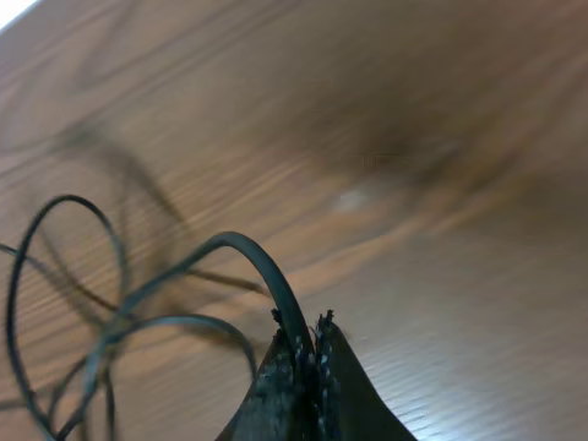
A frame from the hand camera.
The depth at the surface at column 150, row 246 is 30.1 cm.
The surface at column 496, row 395 is at a depth of 22.0 cm.
Comparing the surface at column 491, row 320 and the surface at column 297, row 53, the more distant object is the surface at column 297, row 53.
Comparing how far the surface at column 113, row 79 and the surface at column 430, row 202 are from the camera, the farther is the surface at column 113, row 79.
The 3D distance between the surface at column 491, row 320 and the surface at column 496, row 395 comes to 4.1 cm.
